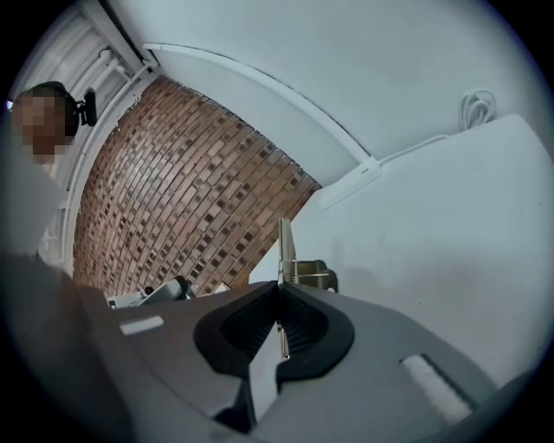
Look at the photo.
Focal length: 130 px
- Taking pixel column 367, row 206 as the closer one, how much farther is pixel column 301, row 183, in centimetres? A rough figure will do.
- Compared with pixel column 367, row 206, pixel column 301, row 183 is farther from the lens by 48 centimetres.
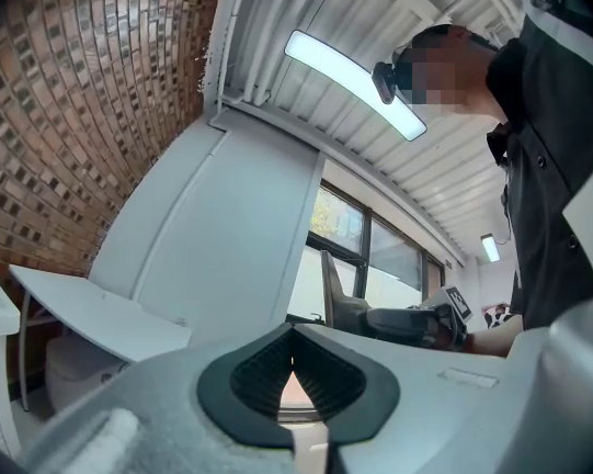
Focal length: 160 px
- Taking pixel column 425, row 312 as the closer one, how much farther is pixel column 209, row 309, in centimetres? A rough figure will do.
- Compared with pixel column 425, row 312, pixel column 209, row 309 is farther from the lens by 73 centimetres.
